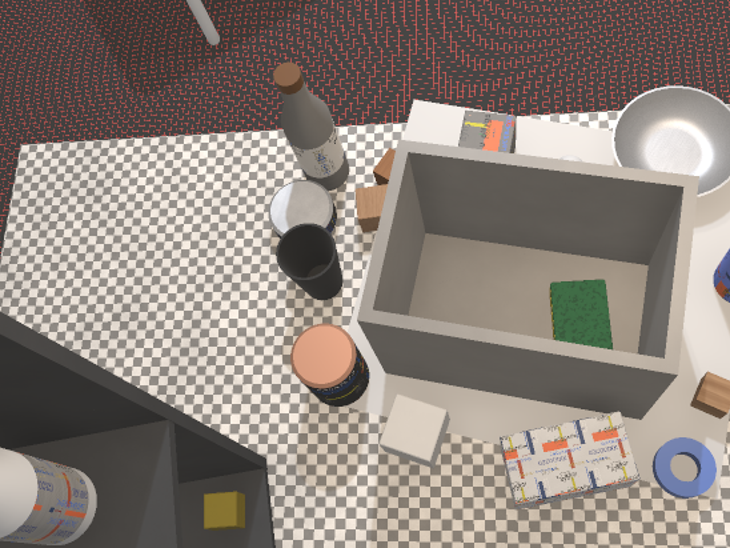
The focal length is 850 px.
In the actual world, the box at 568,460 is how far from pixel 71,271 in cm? approximately 68.8 centimetres
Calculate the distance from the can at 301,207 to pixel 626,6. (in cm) approximately 112.9 centimetres
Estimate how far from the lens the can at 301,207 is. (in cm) approximately 109.0 centimetres
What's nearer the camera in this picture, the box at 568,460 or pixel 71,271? the box at 568,460
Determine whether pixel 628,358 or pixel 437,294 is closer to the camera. pixel 628,358
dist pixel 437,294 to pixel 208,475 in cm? approximately 34.9 centimetres
